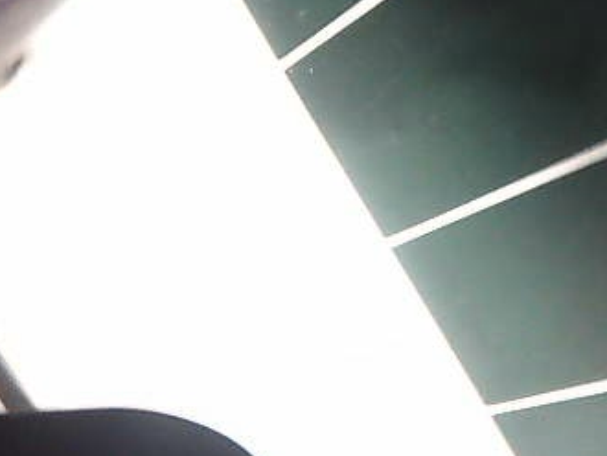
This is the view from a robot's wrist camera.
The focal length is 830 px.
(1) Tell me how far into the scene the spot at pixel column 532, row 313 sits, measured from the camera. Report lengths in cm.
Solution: about 28.9 cm
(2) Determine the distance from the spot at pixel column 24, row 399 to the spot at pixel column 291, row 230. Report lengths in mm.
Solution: about 113 mm
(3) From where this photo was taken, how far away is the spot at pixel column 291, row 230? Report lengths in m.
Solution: about 0.324 m
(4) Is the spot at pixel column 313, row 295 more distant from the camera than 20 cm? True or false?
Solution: true
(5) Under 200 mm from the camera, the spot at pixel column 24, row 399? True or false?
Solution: false
